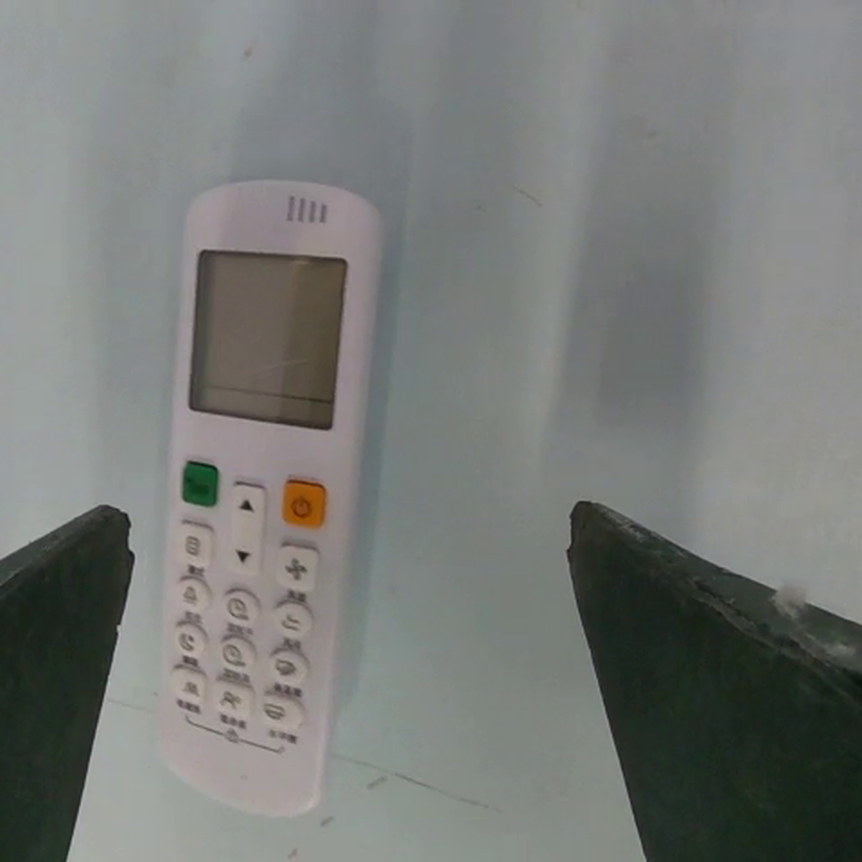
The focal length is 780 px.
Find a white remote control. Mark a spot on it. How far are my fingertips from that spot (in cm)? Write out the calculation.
Where the fingertips would meet: at (348, 523), depth ≈ 14.9 cm
White remote control: at (284, 237), depth ≈ 16.1 cm
Forward = object depth − fingertip depth = 16.1 − 14.9 = 1.2 cm
Right of the fingertips ≈ -1.3 cm
Down from the fingertips ≈ -5.8 cm
Straight-line distance = √(forward² + right² + down²) = √(1.2² + (-1.3)² + (-5.8)²) = 6.1 cm
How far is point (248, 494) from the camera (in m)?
0.168
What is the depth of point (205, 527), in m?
0.174
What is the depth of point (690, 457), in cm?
15.9
